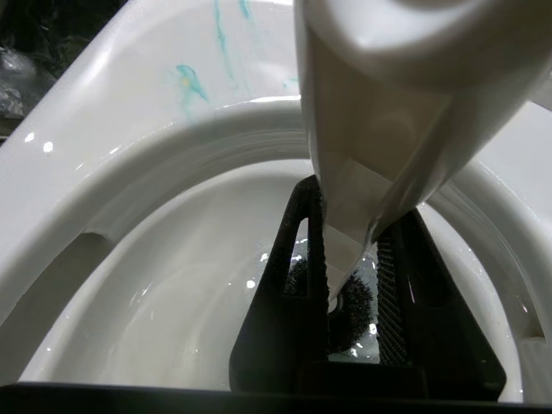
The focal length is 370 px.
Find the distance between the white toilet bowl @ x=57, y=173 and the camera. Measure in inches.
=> Approximately 8in.
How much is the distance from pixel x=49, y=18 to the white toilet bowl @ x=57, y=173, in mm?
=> About 356mm, straight-line.
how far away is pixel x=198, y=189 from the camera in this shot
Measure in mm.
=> Its depth is about 255mm.
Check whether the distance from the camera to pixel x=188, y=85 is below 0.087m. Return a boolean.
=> false
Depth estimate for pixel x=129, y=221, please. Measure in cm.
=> Roughly 24cm.
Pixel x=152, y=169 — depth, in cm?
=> Around 22cm.
